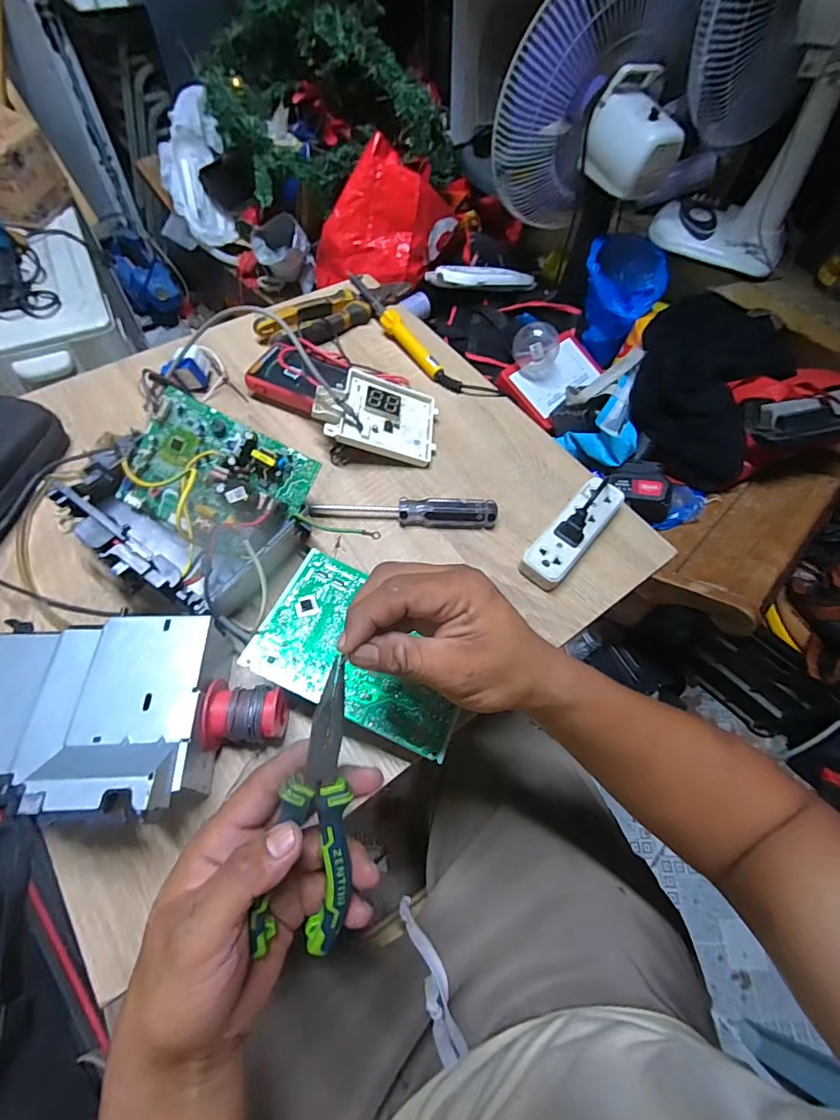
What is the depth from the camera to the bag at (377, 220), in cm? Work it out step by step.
Opposite edges: (395, 149), (319, 288)
Actual span across the view ≈ 35.5 cm
Span in the image = √((395 - 319)² + (288 - 149)²) = 158 px
Focal length ≈ 470 px
Depth = focal length × actual span / span in the image = 470 × 35.5 / 158 = 105.6 cm
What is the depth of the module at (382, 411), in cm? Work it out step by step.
Opposite edges: (315, 395), (434, 435)
Actual span across the view ≈ 14.0 cm
Span in the image = √((434 - 315)² + (435 - 395)²) = 126 px
Depth = focal length × actual span / span in the image = 470 × 14.0 / 126 = 52.2 cm
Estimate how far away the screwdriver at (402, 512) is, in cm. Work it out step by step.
Opposite edges: (307, 513), (497, 513)
Actual span across the view ≈ 19.9 cm
Span in the image = 497 - 307 = 190 px
Depth = focal length × actual span / span in the image = 470 × 19.9 / 190 = 49.2 cm
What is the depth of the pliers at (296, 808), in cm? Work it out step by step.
Opposite edges: (340, 654), (260, 958)
Actual span across the view ≈ 17.2 cm
Span in the image = √((340 - 260)² + (958 - 654)²) = 314 px
Depth = focal length × actual span / span in the image = 470 × 17.2 / 314 = 25.7 cm
